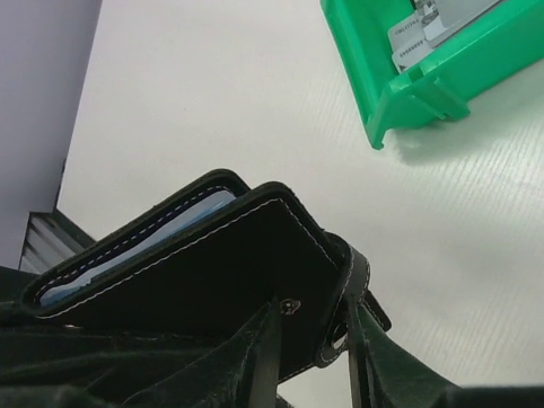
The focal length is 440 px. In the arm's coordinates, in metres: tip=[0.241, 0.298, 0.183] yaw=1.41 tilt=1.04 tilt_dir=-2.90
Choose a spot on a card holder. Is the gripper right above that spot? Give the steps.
Card holder: at (191, 280)
Spot straight below the gripper: (323, 310)
Error right in the image ≈ -0.014 m
Error up in the image ≈ 0.012 m
Image right, in the arm's axes = (cos(yaw), sin(yaw)) = (cos(1.41), sin(1.41)) = (0.160, 0.987)
Image up, in the arm's axes = (-sin(yaw), cos(yaw)) = (-0.987, 0.160)
Move = error right × image right + error up × image up = -0.014 × (0.160, 0.987) + 0.012 × (-0.987, 0.160) = (-0.014, -0.012) m
Goal = tip + move = (0.241, 0.298) + (-0.014, -0.012) = (0.227, 0.286) m
Length of the move = √((-0.014)² + (-0.012)²) = 0.018 m
Lined up (within 0.02 m)? 0.018 < 0.02, so yes
